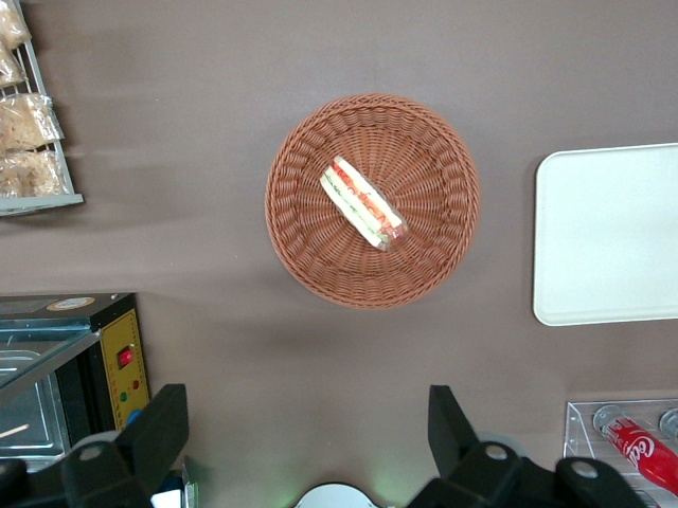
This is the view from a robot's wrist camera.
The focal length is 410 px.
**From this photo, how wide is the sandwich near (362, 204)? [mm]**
51

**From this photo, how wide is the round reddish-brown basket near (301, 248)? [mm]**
291

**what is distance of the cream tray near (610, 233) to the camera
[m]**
0.613

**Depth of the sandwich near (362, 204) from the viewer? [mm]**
514

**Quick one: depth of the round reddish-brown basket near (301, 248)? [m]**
0.608

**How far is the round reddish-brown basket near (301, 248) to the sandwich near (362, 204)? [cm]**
13.8

